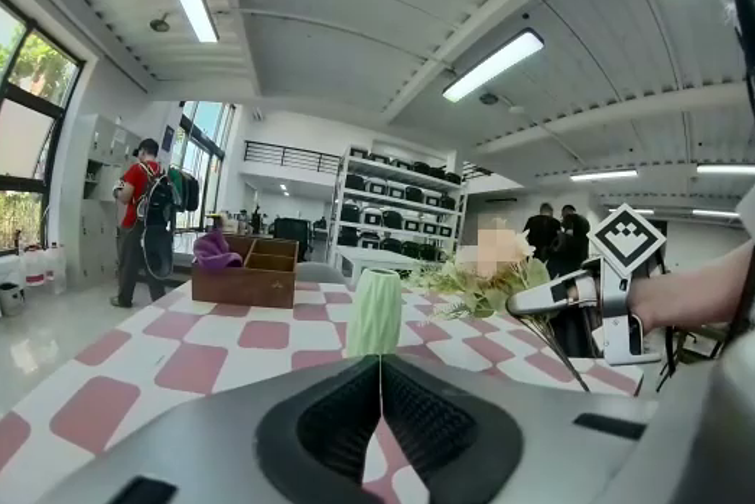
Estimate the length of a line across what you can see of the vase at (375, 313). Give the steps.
Physical size ≈ 4.9 cm
Opposite edges: (349, 312), (399, 315)
Apparent size = √((399 - 349)² + (315 - 312)²) = 50 px
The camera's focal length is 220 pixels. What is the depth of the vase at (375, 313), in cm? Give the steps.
Distance from the camera = focal length × physical size / apparent size = 220 × 4.9 / 50 = 21.6 cm
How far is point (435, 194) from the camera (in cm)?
329.4
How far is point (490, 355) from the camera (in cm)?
29.7
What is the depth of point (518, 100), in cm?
214.0
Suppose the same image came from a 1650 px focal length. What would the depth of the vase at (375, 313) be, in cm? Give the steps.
Distance from the camera = focal length × physical size / apparent size = 1650 × 4.9 / 50 = 161.7 cm
